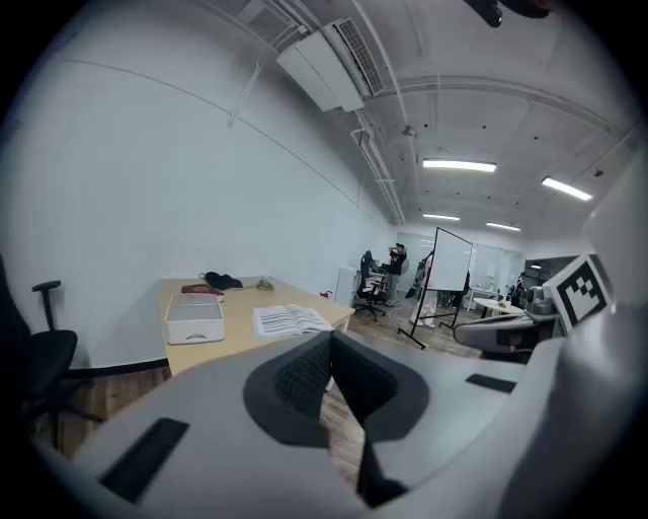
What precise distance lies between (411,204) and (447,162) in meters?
3.909

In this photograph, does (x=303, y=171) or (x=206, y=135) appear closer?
(x=206, y=135)

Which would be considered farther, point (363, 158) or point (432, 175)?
point (432, 175)

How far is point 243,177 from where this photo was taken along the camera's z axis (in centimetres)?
117.7

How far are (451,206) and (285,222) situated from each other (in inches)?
240.11

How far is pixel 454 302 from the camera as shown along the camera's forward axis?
12.811ft

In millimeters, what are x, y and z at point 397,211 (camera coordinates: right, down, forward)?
(2339, -1536, 4707)

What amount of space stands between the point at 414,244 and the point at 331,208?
14.210 feet

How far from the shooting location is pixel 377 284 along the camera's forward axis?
9.374 feet

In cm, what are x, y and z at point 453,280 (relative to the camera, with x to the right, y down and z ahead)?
(203.8, 36.8, 205.1)

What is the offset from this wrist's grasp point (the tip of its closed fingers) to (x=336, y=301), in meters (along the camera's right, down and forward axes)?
(0.188, 0.837, 2.904)

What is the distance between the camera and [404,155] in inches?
128.57

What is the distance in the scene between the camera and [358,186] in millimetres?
3107

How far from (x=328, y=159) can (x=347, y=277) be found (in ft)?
6.921

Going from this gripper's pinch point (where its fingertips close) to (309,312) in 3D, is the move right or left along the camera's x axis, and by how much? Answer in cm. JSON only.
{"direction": "left", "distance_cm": 10.8}

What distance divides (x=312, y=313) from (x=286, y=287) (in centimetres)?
53.7

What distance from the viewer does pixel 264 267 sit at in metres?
1.558

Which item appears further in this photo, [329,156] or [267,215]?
[329,156]

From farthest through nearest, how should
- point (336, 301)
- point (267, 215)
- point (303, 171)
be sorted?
point (336, 301) → point (303, 171) → point (267, 215)

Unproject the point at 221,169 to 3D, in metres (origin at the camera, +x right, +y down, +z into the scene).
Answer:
(-0.858, -0.713, 0.996)

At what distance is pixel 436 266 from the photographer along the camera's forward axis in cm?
190.8

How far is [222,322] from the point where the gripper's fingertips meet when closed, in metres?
0.543

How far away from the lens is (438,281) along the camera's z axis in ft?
6.402

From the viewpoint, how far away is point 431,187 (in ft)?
13.785

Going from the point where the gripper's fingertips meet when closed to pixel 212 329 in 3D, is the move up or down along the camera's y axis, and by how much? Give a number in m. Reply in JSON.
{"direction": "down", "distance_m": 0.197}

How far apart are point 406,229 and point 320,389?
251.19 inches

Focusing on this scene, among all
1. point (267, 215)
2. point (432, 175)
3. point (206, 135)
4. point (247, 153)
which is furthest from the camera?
point (432, 175)
